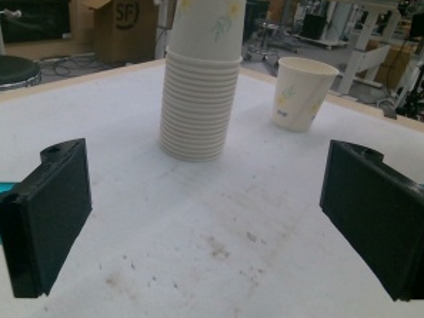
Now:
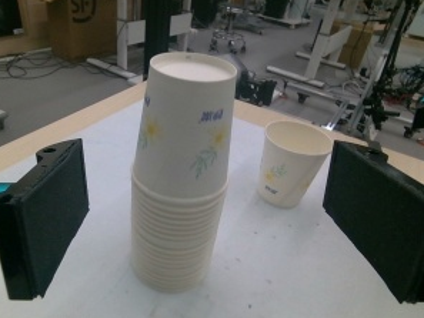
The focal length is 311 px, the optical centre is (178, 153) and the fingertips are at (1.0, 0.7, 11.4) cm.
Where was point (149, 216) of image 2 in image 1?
[177, 80]
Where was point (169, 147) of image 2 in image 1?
[196, 14]
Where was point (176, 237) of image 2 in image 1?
[197, 99]
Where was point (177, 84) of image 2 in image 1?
out of view
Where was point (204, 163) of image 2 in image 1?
[222, 28]
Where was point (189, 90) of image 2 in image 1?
out of view
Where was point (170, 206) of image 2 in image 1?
[194, 66]
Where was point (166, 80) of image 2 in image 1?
out of view
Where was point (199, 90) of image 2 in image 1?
out of view
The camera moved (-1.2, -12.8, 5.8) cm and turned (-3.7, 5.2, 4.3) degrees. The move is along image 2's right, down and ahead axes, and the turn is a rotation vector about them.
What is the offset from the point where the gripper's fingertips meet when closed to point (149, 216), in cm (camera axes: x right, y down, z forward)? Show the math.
Same point in image 1: (177, 80)
Lens distortion: small
With the camera's turn undone = (177, 80) rotated by (3.7, -5.2, -4.3) degrees = (142, 59)
Parallax in y = 59 - 216 = -157 px
Pixels from centre = 59 - 153 = -94 px
Depth = (focal length * move down - pixels from centre * move ahead) / parallax = (311 * (-12.8) - (-94) * 5.8) / (-157) = (-3980.8 - (-545.2)) / (-157) = -3435.6 / (-157) = 21.9 cm
Right of the camera = (x - centre x) * depth / focal length = (149 - 178) * 21.9 / 311 = -2.0 cm
Down from the camera = (y - centre y) * depth / focal length = (216 - 153) * 21.9 / 311 = 4.4 cm
Offset = (right, down, depth) - fingertips = (-2.0, 4.4, 21.9) - (1.0, 0.7, 11.4) = (-3.0, 3.7, 10.5) cm
Between the fingers? no
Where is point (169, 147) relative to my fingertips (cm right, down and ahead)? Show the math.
Same point in image 1: (196, 14)
Lens distortion: small
With the camera's turn undone = (196, 14) rotated by (3.7, -5.2, -4.3) degrees = (156, -11)
Parallax in y = -11 - 147 = -158 px
Pixels from centre = -11 - 153 = -164 px
Depth = (focal length * move down - pixels from centre * move ahead) / parallax = (311 * (-12.8) - (-164) * 5.8) / (-158) = (-3980.8 - (-951.2)) / (-158) = -3029.6 / (-158) = 19.2 cm
Right of the camera = (x - centre x) * depth / focal length = (169 - 178) * 19.2 / 311 = -0.6 cm
Down from the camera = (y - centre y) * depth / focal length = (147 - 153) * 19.2 / 311 = -0.4 cm
Offset = (right, down, depth) - fingertips = (-0.6, -0.4, 19.2) - (1.0, 0.7, 11.4) = (-1.6, -1.1, 7.8) cm
Between the fingers? no
